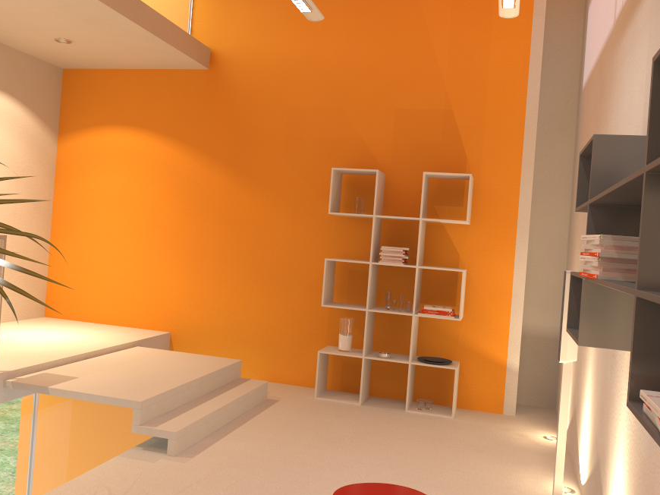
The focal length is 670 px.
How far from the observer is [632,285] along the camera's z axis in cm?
176

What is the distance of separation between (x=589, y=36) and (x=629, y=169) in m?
3.48

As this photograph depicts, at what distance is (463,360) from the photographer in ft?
19.4

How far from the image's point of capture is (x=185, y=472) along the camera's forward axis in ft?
12.5

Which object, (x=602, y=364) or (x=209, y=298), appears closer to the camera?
(x=602, y=364)

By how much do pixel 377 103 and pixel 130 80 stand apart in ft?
8.38

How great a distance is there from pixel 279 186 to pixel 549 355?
2.93 meters

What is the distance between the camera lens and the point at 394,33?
6.07 metres

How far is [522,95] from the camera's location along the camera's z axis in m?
5.80

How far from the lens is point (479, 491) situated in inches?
154

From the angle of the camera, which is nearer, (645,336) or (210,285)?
(645,336)

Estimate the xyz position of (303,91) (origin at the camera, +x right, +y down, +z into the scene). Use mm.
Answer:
(-246, -1461, 6281)

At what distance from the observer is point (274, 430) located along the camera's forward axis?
480 cm

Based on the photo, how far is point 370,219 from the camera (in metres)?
6.12

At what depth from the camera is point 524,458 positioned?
15.2 ft

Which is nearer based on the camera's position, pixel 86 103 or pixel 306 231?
pixel 306 231

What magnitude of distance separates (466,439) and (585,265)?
292 centimetres

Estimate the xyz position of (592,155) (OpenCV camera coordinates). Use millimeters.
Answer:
(977, -343, 2525)

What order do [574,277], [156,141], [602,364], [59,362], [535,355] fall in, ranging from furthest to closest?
[156,141] → [535,355] → [59,362] → [602,364] → [574,277]

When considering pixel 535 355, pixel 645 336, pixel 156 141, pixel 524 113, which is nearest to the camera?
pixel 645 336

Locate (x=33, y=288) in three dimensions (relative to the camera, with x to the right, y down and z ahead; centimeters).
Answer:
(-301, 41, 676)

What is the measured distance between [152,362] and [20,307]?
2.11m

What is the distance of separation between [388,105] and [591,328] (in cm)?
393
